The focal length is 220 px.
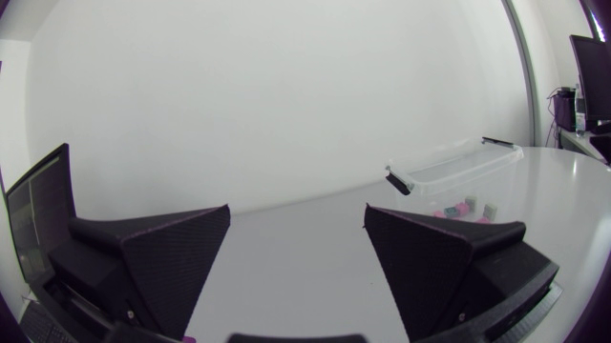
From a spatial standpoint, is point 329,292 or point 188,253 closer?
point 188,253

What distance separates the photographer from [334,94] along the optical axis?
73.0cm

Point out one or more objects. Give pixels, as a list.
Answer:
- container (456, 171)

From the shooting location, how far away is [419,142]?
0.764 m

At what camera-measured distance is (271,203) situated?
2.613 ft

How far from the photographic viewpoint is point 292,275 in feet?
1.319

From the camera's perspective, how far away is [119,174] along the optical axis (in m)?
0.771

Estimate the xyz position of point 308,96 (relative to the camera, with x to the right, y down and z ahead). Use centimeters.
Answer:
(4.3, -20.4, 73.0)

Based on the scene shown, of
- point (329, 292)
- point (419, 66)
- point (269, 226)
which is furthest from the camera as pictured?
point (419, 66)

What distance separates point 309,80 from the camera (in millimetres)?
720

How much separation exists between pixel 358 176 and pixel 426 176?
36.0cm

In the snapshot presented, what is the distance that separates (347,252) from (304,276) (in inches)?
4.43

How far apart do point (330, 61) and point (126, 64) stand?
888mm

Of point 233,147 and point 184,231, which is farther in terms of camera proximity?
point 233,147

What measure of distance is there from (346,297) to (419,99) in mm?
746

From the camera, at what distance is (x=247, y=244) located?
0.570m

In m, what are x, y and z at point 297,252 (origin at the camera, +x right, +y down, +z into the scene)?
(0.002, 0.235, 0.489)

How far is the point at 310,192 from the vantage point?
0.791 meters
